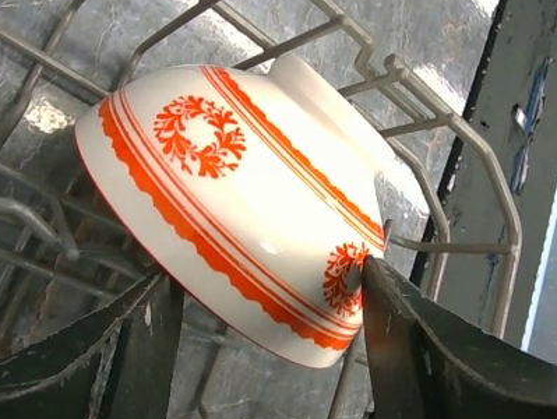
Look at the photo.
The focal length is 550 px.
<question>Estimate the camera's range to the surface at x=150, y=104.</question>
<answer>13.4 centimeters.</answer>
<question>Depth estimate for the surface at x=533, y=120, please.</question>
<answer>41.5 centimeters.</answer>
<question>Give the depth of the surface at x=207, y=69 relative to the camera.</question>
<answer>14.8 centimeters.</answer>
